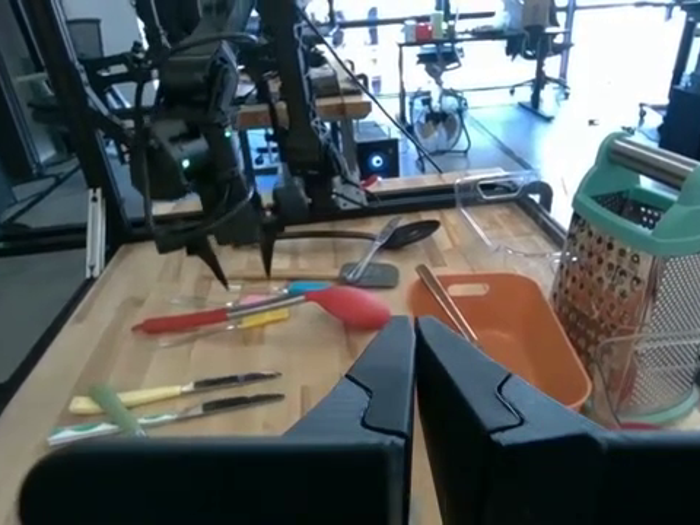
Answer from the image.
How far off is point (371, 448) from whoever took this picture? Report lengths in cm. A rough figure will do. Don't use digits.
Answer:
Four centimetres.
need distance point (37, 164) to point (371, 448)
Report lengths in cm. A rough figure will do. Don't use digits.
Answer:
Four hundred thirty-one centimetres.
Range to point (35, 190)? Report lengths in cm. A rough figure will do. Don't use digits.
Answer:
Three hundred seventy-one centimetres.
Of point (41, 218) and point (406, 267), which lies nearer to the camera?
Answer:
Point (406, 267).
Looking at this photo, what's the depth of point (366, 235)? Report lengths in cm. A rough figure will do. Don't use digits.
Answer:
Seventy-nine centimetres.
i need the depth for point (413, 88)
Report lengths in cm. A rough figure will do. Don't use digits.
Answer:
Four hundred nine centimetres.
